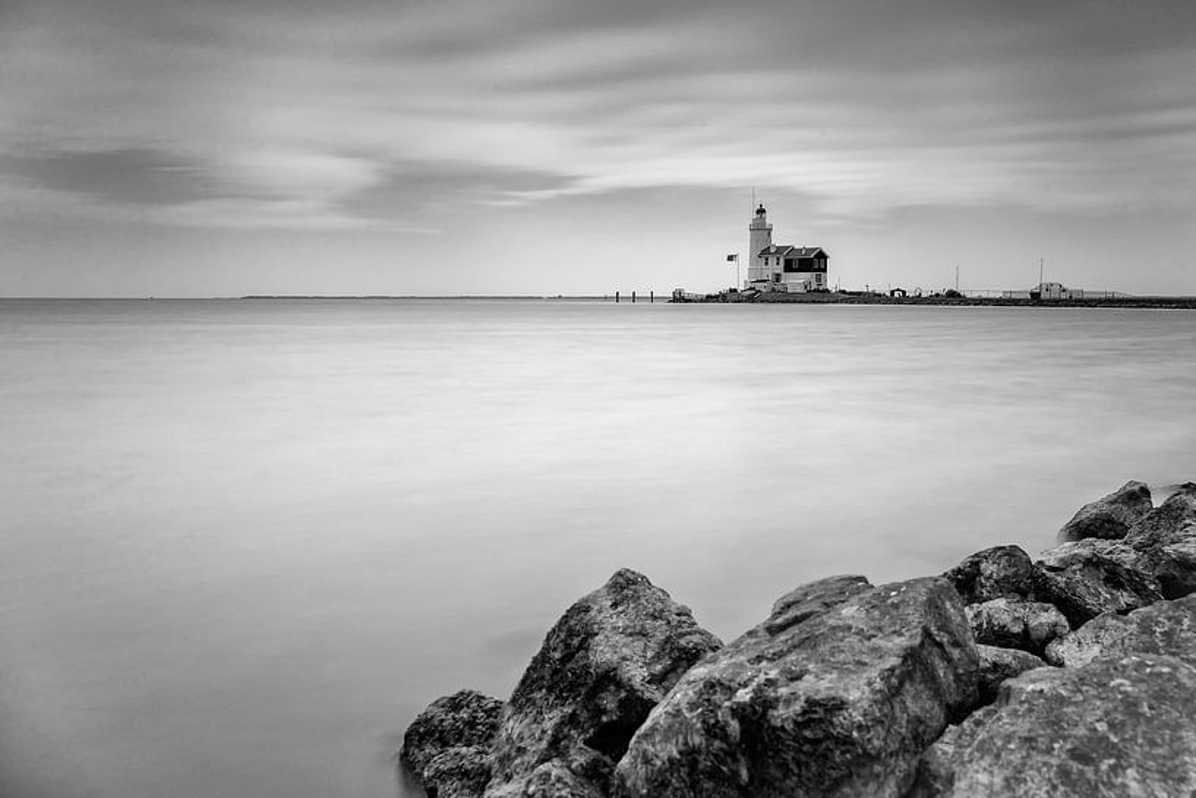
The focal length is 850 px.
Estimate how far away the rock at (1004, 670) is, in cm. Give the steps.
Opposite edges: (978, 665), (1047, 665)
Real size: about 24.3 cm
Size in the image = 1047 - 978 = 69 px
Depth = focal length * real size / size in the image = 850 * 24.3 / 69 = 299.3 cm
